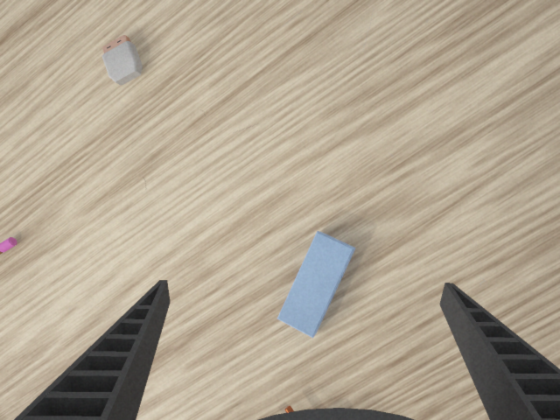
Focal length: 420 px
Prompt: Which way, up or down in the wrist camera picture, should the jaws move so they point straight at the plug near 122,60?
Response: up

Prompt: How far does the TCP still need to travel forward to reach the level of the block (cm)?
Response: 8.6 cm

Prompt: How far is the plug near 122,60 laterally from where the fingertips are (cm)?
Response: 12.3 cm left

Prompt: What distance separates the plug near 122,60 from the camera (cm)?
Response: 30.6 cm

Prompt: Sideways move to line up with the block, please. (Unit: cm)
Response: 1.3 cm right

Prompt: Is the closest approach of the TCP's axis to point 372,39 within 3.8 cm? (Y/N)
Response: N

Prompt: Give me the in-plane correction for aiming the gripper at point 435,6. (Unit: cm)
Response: 8.9 cm right, then 8.5 cm up

